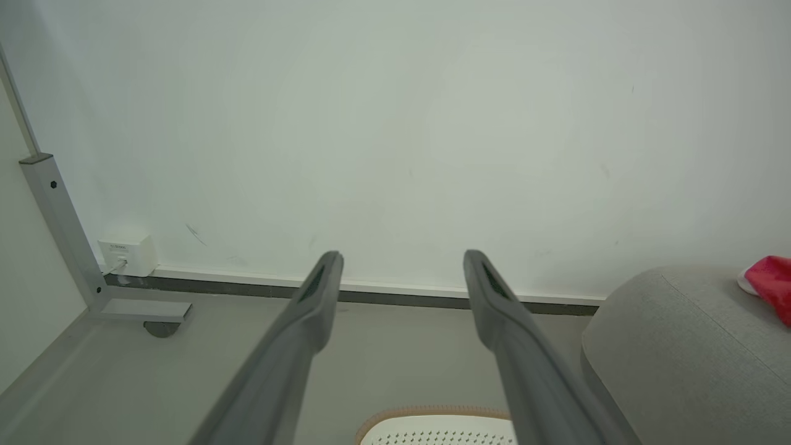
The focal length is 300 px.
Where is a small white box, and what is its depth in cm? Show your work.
Pixel: (127, 246)
Opposite edges: (123, 232), (134, 275)
Apparent size = sqrt((134 - 123)^2 + (275 - 232)^2) = 44 px
Physical size: about 10.1 cm
Depth = focal length * physical size / apparent size = 300 * 10.1 / 44 = 68.9 cm
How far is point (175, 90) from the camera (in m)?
0.536
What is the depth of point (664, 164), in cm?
65.8
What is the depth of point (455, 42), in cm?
52.4
